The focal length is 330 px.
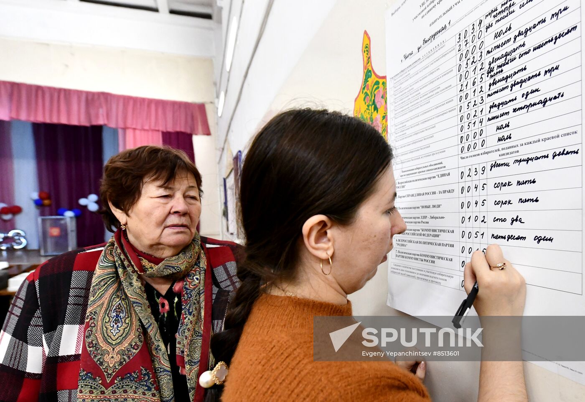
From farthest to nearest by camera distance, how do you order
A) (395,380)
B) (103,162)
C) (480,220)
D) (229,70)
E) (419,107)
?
(103,162) > (229,70) > (419,107) > (480,220) > (395,380)

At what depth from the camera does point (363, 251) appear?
2.03 ft

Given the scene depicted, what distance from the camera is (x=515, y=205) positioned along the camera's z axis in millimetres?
539

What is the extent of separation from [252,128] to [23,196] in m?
4.85

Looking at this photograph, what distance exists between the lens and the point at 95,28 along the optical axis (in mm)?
4918

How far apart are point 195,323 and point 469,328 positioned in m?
0.93

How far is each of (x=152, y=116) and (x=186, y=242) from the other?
446 cm

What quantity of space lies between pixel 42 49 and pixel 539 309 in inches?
250

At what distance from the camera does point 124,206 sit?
1.34m

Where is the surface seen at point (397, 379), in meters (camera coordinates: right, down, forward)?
(0.16, 0.27, 0.51)

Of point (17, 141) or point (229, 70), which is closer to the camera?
point (229, 70)

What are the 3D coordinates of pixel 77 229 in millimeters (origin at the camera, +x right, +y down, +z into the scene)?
(-3440, 448, 5289)

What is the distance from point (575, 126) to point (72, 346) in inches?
59.4

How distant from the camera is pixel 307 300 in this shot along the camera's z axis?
59cm

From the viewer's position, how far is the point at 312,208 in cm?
59

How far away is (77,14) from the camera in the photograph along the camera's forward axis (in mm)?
4824

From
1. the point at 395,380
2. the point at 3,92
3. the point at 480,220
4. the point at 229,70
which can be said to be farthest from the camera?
the point at 3,92

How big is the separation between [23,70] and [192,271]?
5.36 m

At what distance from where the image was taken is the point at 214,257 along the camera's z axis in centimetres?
144

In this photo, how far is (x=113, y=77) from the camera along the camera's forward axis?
5098mm

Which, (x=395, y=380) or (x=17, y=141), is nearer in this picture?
(x=395, y=380)

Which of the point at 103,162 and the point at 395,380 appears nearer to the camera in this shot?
the point at 395,380

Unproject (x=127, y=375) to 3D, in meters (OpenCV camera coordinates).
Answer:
(-0.55, 0.58, 1.10)
